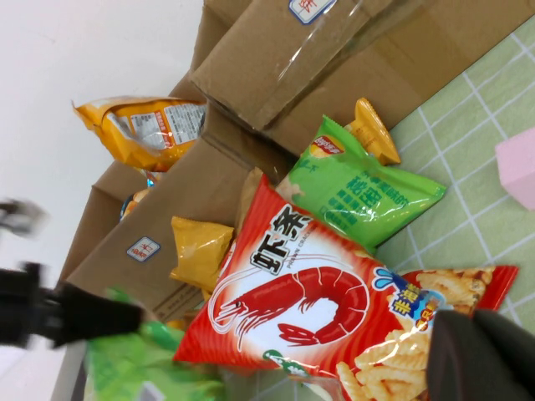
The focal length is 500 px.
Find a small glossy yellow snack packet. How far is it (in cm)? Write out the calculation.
Position in the image: (366, 129)
Edges: (355, 113), (400, 161)
Span in pixels = sqrt((400 - 355)**2 + (161 - 113)**2) = 66 px
Real span ~ 6.3 cm
Depth = focal length * real span / span in pixels = 500 * 6.3 / 66 = 47.7 cm
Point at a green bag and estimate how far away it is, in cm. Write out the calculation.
Position in the image: (366, 200)
Edges: (302, 154), (410, 221)
Span in pixels = sqrt((410 - 302)**2 + (221 - 154)**2) = 127 px
Real span ~ 11.3 cm
Depth = focal length * real span / span in pixels = 500 * 11.3 / 127 = 44.5 cm
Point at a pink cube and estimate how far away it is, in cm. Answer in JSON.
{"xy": [515, 152], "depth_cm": 33.8}
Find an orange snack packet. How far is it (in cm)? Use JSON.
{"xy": [147, 133], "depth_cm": 53.2}
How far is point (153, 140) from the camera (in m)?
0.532
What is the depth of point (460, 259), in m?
0.372
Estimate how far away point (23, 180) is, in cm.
75.8
